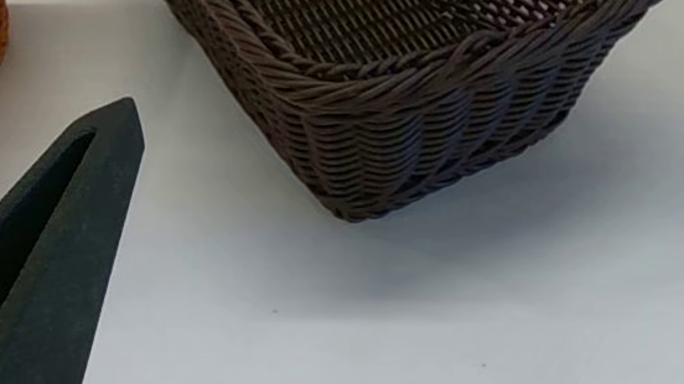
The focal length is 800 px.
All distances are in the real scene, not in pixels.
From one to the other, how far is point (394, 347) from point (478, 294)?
0.044 m

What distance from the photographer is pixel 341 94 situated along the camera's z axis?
11.45 inches

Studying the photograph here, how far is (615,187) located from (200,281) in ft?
0.640

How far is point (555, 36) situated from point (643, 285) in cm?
11.1

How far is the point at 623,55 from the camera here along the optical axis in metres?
0.449

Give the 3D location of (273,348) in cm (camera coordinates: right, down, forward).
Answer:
(-2.7, 6.1, 31.9)

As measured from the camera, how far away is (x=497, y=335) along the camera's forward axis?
318 millimetres

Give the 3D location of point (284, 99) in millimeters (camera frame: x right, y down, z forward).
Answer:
(-21, -35, 302)

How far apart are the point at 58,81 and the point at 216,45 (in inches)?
4.50

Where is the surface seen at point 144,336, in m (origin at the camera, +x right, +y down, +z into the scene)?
(-0.079, 0.057, 0.326)

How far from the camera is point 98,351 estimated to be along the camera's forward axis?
1.056ft

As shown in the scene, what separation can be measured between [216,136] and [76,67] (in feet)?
0.366

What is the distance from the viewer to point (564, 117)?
1.266 ft

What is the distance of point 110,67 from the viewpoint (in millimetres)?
463

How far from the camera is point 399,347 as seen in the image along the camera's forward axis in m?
0.316

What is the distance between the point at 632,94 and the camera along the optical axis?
16.65 inches

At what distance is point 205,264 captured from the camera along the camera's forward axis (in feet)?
1.152

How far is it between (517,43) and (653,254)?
0.113 metres
